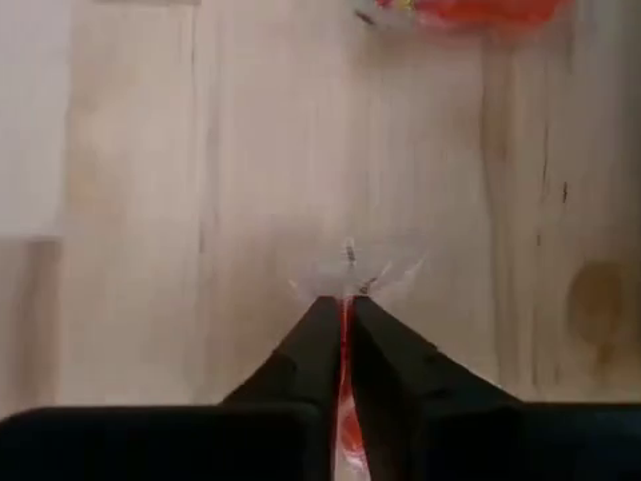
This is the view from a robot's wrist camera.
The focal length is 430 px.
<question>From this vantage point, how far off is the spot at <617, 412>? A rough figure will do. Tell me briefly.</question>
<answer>Somewhere near 0.04 meters.</answer>
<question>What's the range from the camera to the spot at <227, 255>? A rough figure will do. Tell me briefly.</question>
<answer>Somewhere near 0.12 meters.</answer>
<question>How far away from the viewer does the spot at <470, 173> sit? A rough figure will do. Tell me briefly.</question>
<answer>Somewhere near 0.13 meters.</answer>
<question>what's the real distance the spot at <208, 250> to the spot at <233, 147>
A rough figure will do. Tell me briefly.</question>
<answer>Roughly 0.03 meters in a straight line.</answer>
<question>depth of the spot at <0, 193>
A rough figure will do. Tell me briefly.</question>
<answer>Maybe 0.12 meters.</answer>
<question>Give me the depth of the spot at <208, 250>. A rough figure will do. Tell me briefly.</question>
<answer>0.12 meters.</answer>
